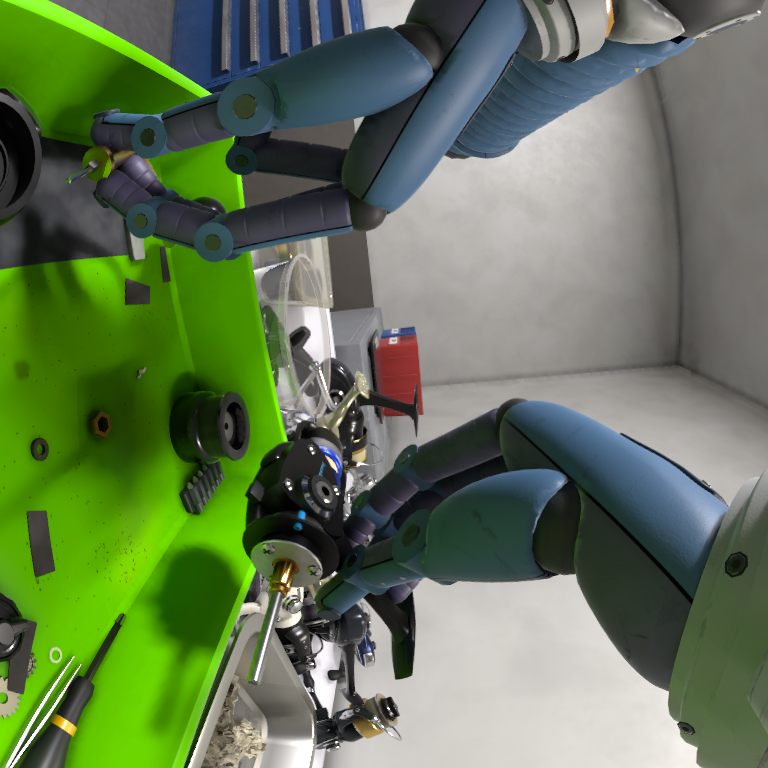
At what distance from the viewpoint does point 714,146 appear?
45.46 inches

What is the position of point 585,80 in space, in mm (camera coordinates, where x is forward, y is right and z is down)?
(149, 111, -167)

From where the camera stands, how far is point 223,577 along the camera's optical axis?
0.188 metres

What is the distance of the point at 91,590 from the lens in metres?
0.128

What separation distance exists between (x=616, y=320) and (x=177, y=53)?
253.3 cm

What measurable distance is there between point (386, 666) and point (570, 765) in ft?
1.137

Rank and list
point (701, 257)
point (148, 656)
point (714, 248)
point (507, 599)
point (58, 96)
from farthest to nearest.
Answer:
point (701, 257), point (714, 248), point (507, 599), point (148, 656), point (58, 96)

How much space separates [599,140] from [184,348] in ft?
7.232

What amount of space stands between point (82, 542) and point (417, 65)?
22.4 centimetres

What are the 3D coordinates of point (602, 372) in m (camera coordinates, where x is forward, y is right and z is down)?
(1.898, 1.187, -0.062)

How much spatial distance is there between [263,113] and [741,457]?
149.1cm

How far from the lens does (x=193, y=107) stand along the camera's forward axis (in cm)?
9.7

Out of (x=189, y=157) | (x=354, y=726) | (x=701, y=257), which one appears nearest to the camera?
(x=189, y=157)

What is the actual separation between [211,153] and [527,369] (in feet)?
6.345

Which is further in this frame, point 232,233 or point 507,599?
point 507,599

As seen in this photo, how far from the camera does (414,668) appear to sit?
1.743 ft

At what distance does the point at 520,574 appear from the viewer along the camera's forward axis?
8.3 cm

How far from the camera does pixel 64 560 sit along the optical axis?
117mm

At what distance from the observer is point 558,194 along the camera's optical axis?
1664 mm

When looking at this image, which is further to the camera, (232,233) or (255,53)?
(255,53)

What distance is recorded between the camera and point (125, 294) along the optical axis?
18.1cm

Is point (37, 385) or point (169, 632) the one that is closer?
point (37, 385)

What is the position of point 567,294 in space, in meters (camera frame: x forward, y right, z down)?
(1.812, 0.937, -0.457)
